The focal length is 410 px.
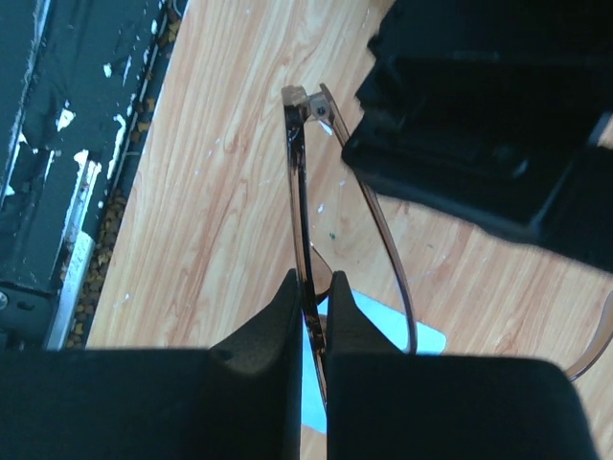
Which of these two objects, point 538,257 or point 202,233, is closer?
point 202,233

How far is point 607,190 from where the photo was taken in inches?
2.46

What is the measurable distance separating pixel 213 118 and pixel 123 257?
12.4 centimetres

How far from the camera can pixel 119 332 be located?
33.4cm

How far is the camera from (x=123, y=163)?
0.998ft

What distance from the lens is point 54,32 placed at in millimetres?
276

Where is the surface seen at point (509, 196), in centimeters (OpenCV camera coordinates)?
(3.5, -0.6, 6.8)

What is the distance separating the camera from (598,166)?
0.211ft

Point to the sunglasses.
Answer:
(296, 172)

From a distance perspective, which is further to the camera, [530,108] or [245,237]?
[245,237]

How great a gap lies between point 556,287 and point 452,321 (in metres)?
0.110

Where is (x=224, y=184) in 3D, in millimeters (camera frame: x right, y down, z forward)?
(-61, -34, 316)

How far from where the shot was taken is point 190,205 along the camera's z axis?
1.039 ft

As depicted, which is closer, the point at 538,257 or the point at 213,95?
the point at 213,95

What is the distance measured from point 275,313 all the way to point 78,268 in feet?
0.885

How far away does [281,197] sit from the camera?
1.065 feet

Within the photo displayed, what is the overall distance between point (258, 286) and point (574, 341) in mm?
326

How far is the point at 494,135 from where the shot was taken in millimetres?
74
